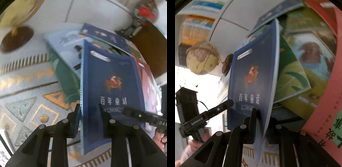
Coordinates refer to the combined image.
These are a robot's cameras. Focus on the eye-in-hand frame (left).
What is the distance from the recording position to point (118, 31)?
38.6 cm

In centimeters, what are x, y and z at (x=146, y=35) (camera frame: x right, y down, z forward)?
(44.3, -35.8, 34.6)

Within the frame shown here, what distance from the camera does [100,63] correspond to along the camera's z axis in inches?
6.75

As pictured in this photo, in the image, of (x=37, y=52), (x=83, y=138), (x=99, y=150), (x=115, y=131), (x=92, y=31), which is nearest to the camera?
(x=115, y=131)

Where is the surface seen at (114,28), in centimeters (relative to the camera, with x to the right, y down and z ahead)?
(18.6, -34.8, 37.5)

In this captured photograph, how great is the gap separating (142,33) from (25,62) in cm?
69.8

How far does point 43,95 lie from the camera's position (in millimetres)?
142

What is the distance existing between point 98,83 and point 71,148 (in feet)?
0.469

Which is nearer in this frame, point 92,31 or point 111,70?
point 111,70

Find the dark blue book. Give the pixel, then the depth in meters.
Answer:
(113,89), 0.156 meters

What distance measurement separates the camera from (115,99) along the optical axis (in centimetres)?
15.0

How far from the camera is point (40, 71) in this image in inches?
6.24

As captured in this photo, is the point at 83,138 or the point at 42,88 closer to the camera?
the point at 83,138

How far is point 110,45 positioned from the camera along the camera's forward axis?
244mm

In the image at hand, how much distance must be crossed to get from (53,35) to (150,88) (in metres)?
0.418

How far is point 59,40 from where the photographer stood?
18.8 centimetres

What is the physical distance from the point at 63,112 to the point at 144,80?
301mm

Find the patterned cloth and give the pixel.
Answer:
[19,92]

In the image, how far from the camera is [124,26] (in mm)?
361
